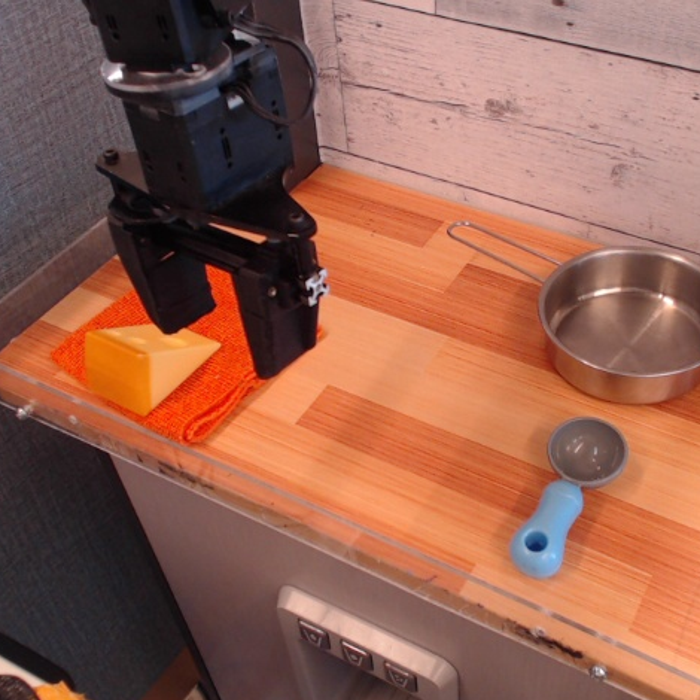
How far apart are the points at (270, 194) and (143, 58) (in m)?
0.057
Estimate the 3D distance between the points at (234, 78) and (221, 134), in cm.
1.8
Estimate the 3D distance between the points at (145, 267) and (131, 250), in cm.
0.8
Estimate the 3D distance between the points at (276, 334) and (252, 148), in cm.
6.4
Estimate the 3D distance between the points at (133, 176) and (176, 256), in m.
0.040
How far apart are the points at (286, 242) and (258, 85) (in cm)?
5.3
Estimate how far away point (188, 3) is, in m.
0.268
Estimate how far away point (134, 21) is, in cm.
26.7
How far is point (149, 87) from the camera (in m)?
0.270
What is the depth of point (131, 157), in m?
0.335
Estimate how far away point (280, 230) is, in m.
0.287
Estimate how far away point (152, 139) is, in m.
0.293
